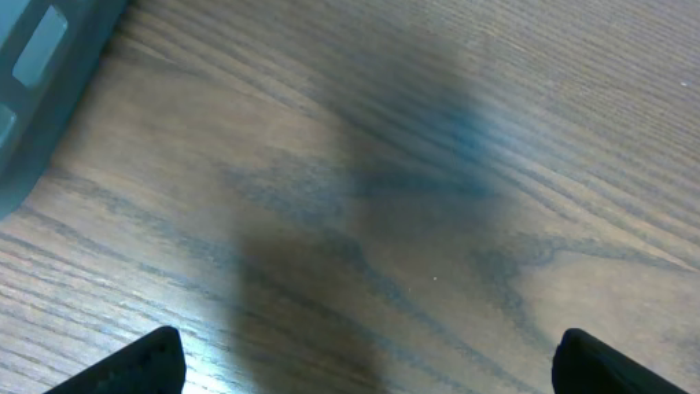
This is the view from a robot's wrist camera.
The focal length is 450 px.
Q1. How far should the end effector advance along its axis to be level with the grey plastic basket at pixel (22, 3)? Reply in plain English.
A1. Approximately 0.073 meters.

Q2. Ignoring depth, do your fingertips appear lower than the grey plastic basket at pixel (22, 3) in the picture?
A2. Yes.

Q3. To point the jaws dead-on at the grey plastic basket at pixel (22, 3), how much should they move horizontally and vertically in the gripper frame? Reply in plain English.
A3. It's 0.102 meters left and 0.066 meters up.

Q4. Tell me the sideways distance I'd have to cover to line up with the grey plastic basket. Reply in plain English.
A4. 0.102 meters left.

